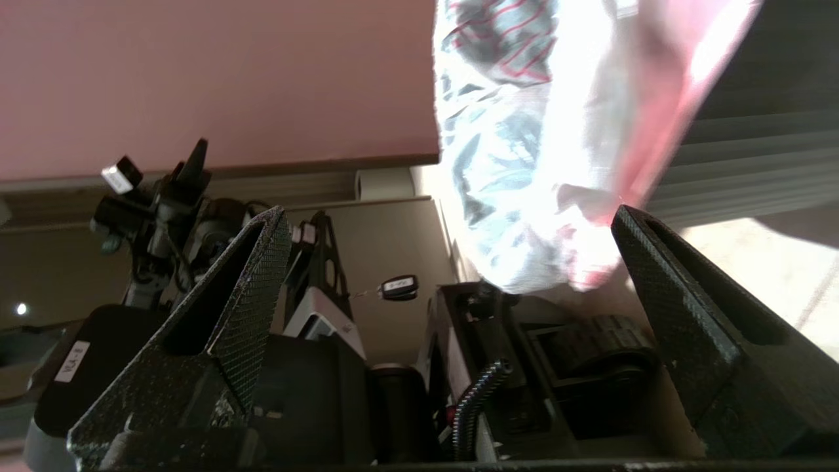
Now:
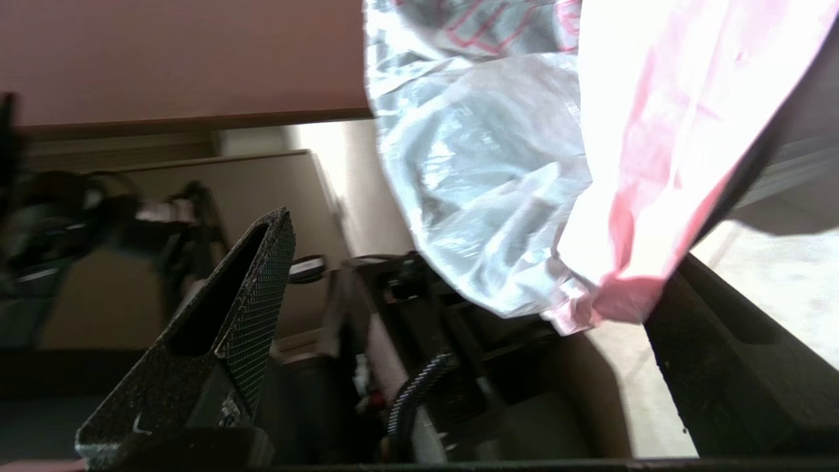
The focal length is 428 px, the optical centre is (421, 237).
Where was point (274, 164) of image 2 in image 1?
[401, 208]
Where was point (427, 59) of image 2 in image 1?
[482, 88]
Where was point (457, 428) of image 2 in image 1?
[513, 441]
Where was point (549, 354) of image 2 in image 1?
[642, 400]
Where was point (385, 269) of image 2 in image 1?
[466, 289]
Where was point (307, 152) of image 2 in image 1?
[429, 198]
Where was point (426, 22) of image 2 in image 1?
[483, 59]
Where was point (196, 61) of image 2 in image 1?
[334, 114]
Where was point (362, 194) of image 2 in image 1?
hidden
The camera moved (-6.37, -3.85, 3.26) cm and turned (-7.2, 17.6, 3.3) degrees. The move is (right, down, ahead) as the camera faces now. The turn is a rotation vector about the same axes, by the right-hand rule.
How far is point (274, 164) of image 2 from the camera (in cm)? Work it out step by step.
Match in image 1: (401, 208)
Lens distortion: small
Without the rotation = (401, 208) rotated by (7.2, -17.6, -3.3) degrees = (258, 154)
Parallax in x = 258 - 274 = -16 px
Pixels from centre = 258 - 421 = -163 px
Depth = (focal length * move right - pixels from centre * move ahead) / parallax = (428 * (-6.37) - (-163) * 3.26) / (-16) = (-2726.36 - (-531.38)) / (-16) = -2194.98 / (-16) = 137.2 cm
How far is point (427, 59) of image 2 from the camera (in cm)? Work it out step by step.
Match in image 1: (482, 88)
Lens distortion: small
Without the rotation = (482, 88) rotated by (7.2, -17.6, -3.3) degrees = (338, 23)
Parallax in x = 338 - 427 = -89 px
Pixels from centre = 338 - 421 = -83 px
Depth = (focal length * move right - pixels from centre * move ahead) / parallax = (428 * (-6.37) - (-83) * 3.26) / (-89) = (-2726.36 - (-270.58)) / (-89) = -2455.78 / (-89) = 27.6 cm
